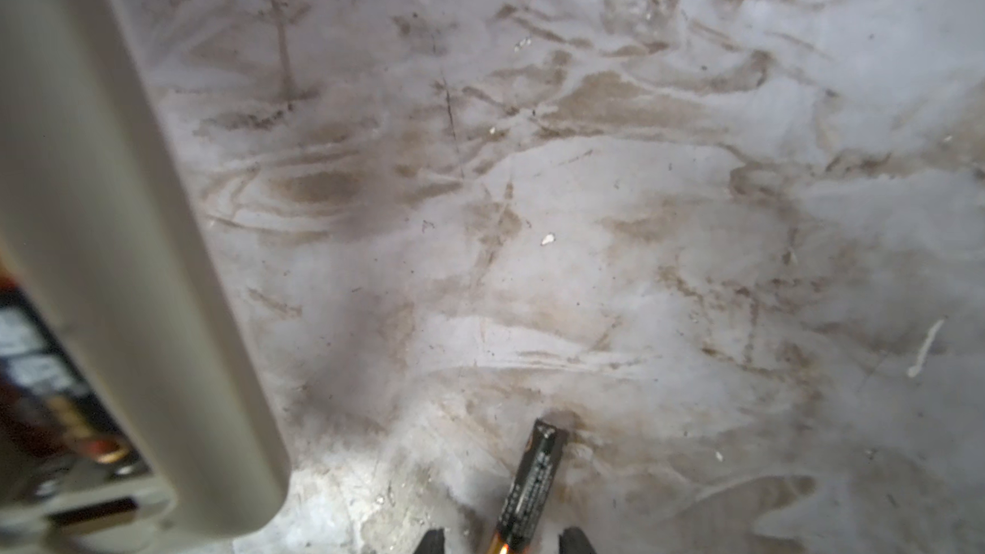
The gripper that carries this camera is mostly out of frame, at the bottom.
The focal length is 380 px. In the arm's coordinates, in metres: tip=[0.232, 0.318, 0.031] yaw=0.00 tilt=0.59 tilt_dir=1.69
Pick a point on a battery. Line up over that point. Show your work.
Battery: at (536, 471)
Where the gripper would land: (502, 532)
Offset right in the picture ~ 0.010 m
Offset up in the picture ~ 0.016 m
Picture right, in the arm's axes = (cos(yaw), sin(yaw)) = (cos(0.00), sin(0.00)) = (1.000, 0.000)
Picture up, in the arm's axes = (-sin(yaw), cos(yaw)) = (0.000, 1.000)
Move = offset right * picture right + offset up * picture up = 0.010 * (1.000, 0.000) + 0.016 * (0.000, 1.000) = (0.010, 0.016) m
Target = tip + move = (0.232, 0.318) + (0.010, 0.016) = (0.242, 0.334) m
Distance to move = sqrt(0.010**2 + 0.016**2) = 0.019 m
Lined up already (within 0.02 m)? 0.019 < 0.02, so yes
